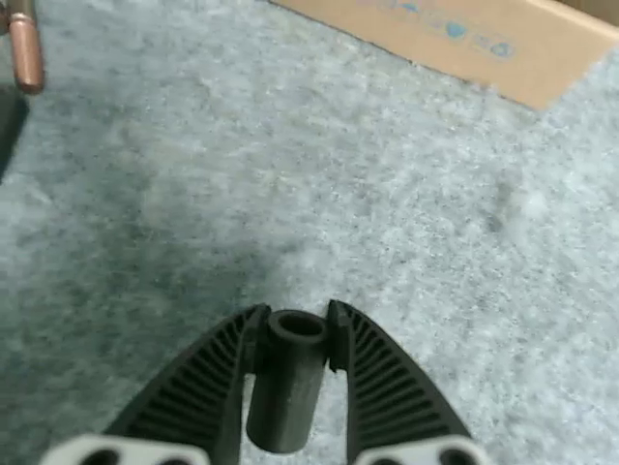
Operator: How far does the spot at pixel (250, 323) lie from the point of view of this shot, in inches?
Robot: 4.4 in, roughly.
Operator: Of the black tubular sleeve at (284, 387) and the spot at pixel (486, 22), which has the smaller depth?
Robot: The black tubular sleeve at (284, 387) is closer.
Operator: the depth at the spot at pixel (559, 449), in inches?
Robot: The depth is 6.6 in.
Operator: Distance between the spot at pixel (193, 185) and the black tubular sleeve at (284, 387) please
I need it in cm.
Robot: roughly 9.1 cm
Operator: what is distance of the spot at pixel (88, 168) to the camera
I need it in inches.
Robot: Somewhere near 6.5 in.
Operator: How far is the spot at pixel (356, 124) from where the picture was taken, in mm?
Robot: I'd say 195 mm.
